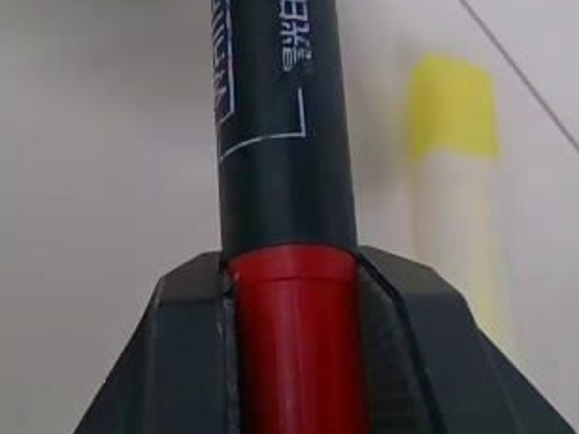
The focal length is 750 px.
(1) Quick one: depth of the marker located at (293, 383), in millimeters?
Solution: 81
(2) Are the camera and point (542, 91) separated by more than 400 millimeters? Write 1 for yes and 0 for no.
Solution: 0
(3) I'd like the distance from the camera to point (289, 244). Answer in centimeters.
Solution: 9
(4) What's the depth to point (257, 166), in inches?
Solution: 4
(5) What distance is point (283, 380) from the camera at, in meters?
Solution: 0.08
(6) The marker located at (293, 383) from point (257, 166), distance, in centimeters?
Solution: 3
